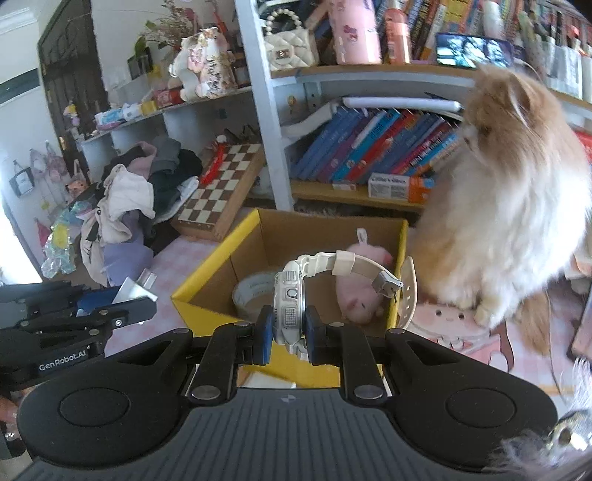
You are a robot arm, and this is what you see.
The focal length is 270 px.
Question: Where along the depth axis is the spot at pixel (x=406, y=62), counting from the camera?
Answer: Roughly 383 millimetres.

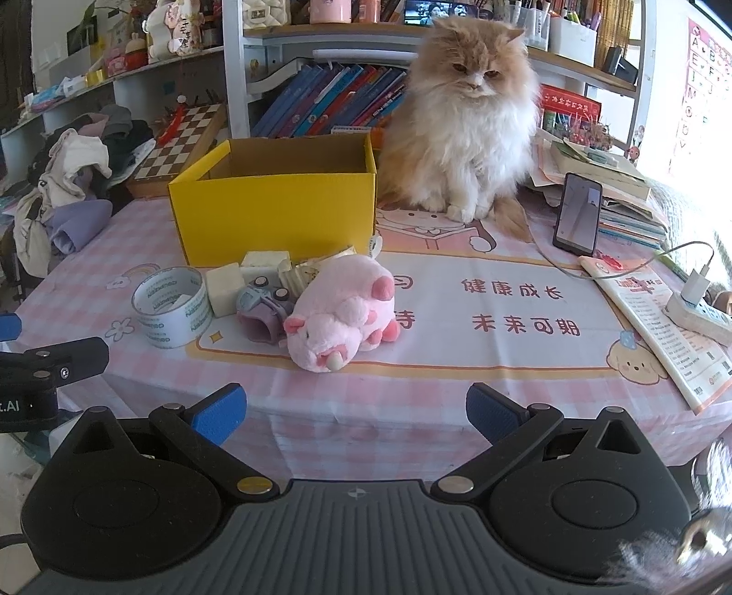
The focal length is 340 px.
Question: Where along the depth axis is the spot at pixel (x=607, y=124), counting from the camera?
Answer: Roughly 593 millimetres.

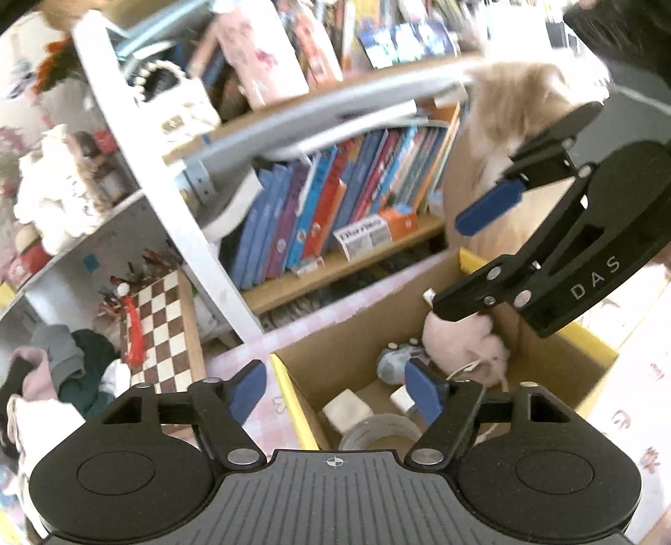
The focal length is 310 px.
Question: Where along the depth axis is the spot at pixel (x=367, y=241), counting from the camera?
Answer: Roughly 525 millimetres.

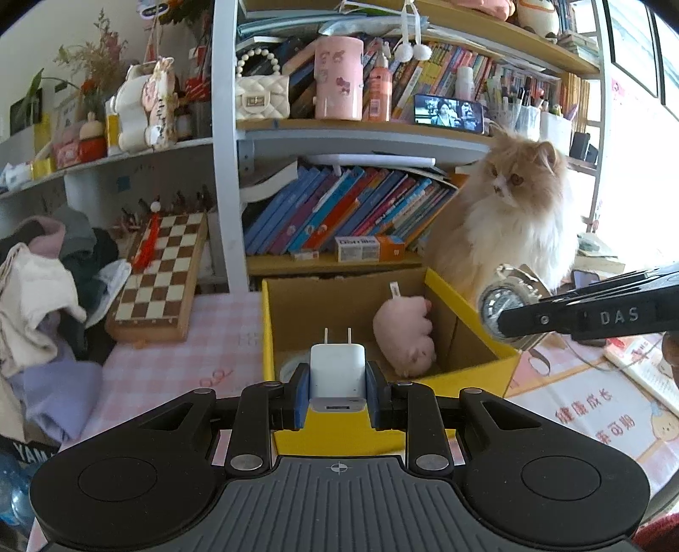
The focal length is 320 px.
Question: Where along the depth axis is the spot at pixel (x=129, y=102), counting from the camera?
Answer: Roughly 353 millimetres.

